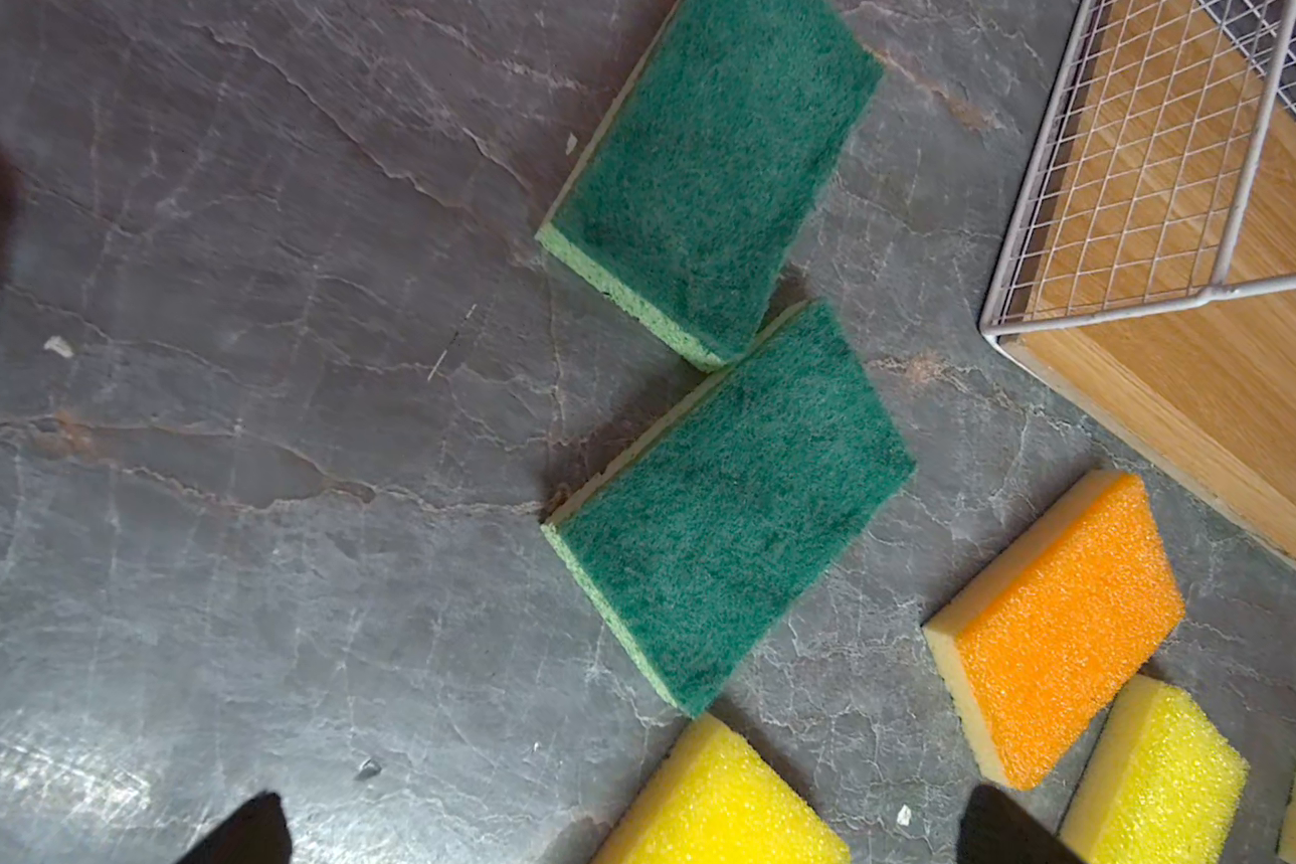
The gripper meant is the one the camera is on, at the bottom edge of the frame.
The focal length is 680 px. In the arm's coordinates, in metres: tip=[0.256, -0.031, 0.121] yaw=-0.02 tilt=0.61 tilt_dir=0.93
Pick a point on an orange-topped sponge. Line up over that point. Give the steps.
Orange-topped sponge: pixel (1056, 625)
Where the gripper would land: (467, 634)
Offset right in the image: about 0.225 m
Offset up in the image: about -0.013 m
Image right, in the arm's axes = (cos(yaw), sin(yaw)) = (cos(-0.02), sin(-0.02)) = (1.000, -0.020)
Image up, in the arm's axes = (-sin(yaw), cos(yaw)) = (0.020, 1.000)
Move = offset right * image right + offset up * image up = 0.225 * (1.000, -0.020) + (-0.013) * (0.020, 1.000) = (0.225, -0.018) m
Goal = tip + move = (0.256, -0.031) + (0.225, -0.018) = (0.481, -0.049) m
Length of the move = sqrt(0.225^2 + (-0.018)^2) = 0.226 m
Lined up already (within 0.02 m)? 0.226 >= 0.02, so no
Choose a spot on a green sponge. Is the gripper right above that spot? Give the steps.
Green sponge: pixel (707, 163)
Where the gripper would land: (467, 634)
Offset right in the image: about 0.068 m
Offset up in the image: about 0.132 m
Image right, in the arm's axes = (cos(yaw), sin(yaw)) = (cos(-0.02), sin(-0.02)) = (1.000, -0.020)
Image up, in the arm's axes = (-sin(yaw), cos(yaw)) = (0.020, 1.000)
Move = offset right * image right + offset up * image up = 0.068 * (1.000, -0.020) + 0.132 * (0.020, 1.000) = (0.071, 0.131) m
Goal = tip + move = (0.256, -0.031) + (0.071, 0.131) = (0.327, 0.100) m
Length of the move = sqrt(0.071^2 + 0.131^2) = 0.149 m
Lined up (within 0.02 m)? 0.149 >= 0.02, so no
